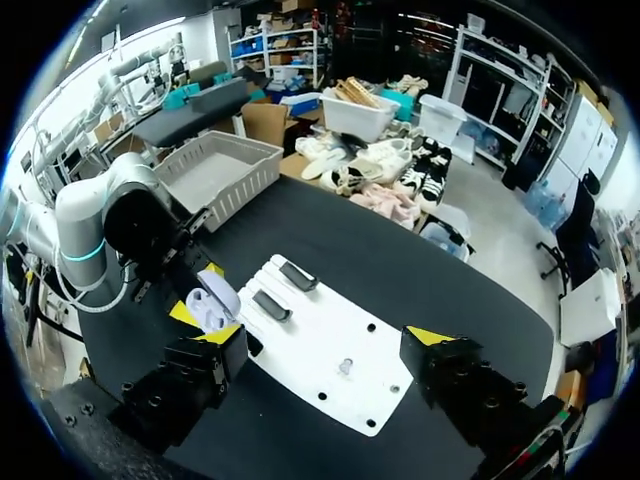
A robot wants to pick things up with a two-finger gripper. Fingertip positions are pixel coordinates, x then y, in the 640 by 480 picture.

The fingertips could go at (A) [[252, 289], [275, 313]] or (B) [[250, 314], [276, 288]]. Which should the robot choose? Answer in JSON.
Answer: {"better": "B", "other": "finger_hits_object"}

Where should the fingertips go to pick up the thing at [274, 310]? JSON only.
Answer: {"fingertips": [[265, 320], [283, 299]]}

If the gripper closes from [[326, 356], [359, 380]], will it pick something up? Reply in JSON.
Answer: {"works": true}

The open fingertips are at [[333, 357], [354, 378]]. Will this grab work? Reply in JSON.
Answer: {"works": true}

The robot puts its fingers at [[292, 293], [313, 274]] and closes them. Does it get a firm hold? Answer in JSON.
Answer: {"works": true}

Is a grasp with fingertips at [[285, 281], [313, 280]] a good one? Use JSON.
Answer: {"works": false, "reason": "finger_hits_object"}

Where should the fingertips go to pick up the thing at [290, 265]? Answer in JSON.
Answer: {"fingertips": [[290, 291], [307, 271]]}

